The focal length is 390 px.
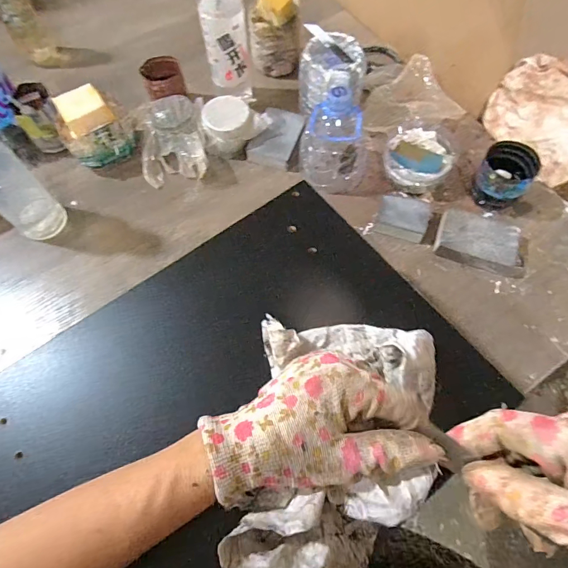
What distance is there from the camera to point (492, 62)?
62.1 cm

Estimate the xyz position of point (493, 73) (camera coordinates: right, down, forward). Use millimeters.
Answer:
(339, -341, 625)

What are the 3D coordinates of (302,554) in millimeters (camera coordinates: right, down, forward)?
(11, 165, 236)

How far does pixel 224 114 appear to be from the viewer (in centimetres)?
59.0

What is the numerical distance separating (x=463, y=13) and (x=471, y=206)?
329 mm

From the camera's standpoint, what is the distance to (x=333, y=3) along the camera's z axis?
0.83 meters

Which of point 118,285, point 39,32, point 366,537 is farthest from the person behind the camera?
point 39,32

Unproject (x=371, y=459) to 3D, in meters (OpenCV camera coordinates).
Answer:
(0.049, 0.099, 0.219)

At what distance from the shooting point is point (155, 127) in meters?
0.60

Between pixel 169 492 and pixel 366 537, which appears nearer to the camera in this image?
pixel 169 492

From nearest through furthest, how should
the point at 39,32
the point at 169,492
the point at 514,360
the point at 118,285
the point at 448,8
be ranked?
the point at 169,492
the point at 514,360
the point at 118,285
the point at 448,8
the point at 39,32

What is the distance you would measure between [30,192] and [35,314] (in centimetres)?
16.6

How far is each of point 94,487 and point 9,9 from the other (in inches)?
32.03

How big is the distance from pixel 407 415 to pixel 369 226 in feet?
1.24

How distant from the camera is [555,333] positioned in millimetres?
492

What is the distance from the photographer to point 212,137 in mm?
609

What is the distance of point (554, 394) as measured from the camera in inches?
52.38

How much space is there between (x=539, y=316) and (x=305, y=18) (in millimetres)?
783

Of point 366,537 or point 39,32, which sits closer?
point 366,537

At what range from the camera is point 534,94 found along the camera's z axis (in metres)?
0.57

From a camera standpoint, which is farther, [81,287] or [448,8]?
[448,8]

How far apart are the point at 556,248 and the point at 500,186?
123mm

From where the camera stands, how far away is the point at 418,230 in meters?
0.54
